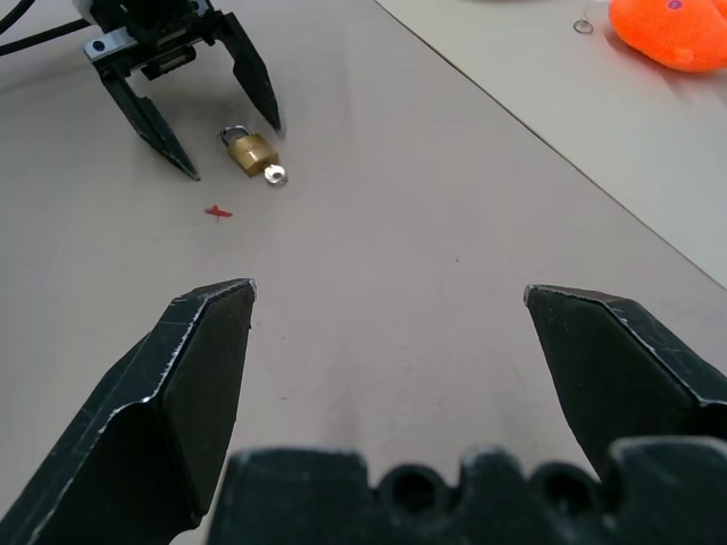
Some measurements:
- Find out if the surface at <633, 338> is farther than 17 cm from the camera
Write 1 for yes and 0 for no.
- 0
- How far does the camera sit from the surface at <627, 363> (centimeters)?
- 6.8 cm
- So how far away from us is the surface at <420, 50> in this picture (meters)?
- 0.349 m
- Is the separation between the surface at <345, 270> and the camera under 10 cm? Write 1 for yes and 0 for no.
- 0
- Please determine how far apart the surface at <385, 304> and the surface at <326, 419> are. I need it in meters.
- 0.065 m
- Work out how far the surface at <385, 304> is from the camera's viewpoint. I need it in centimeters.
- 23.2 cm
